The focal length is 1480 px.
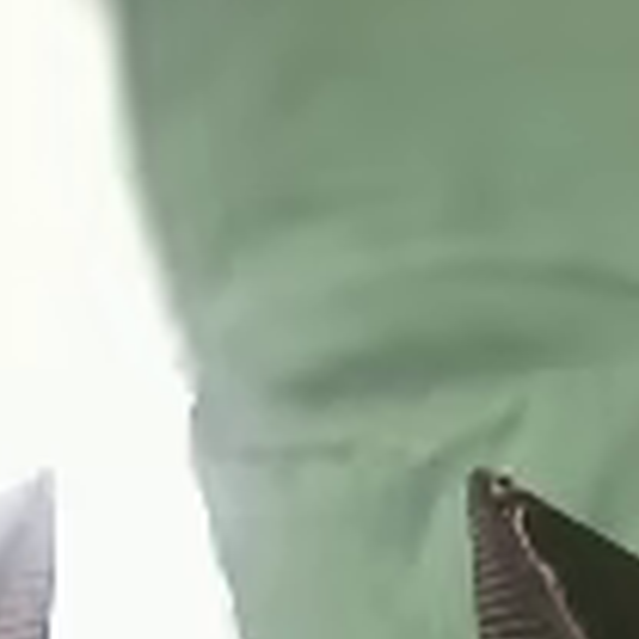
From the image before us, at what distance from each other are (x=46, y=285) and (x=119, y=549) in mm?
61

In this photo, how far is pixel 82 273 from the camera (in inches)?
9.34

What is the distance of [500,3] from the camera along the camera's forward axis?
0.259 meters

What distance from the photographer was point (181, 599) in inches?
11.31

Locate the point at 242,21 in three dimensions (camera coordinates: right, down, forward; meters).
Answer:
(-0.012, -0.047, 0.232)

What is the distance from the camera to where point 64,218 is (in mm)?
230

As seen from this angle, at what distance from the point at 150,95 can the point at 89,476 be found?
0.071m

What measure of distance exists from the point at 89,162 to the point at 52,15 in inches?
1.00

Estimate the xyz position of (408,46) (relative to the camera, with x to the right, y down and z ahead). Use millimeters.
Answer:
(15, -47, 254)

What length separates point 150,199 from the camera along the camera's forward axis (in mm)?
237

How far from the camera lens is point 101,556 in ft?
0.885

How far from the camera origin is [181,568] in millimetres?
283

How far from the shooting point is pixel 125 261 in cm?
24.1

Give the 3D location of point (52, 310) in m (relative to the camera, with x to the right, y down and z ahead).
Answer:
(-0.043, -0.001, 0.237)

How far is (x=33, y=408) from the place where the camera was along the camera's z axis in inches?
9.63

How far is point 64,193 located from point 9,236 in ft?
0.035
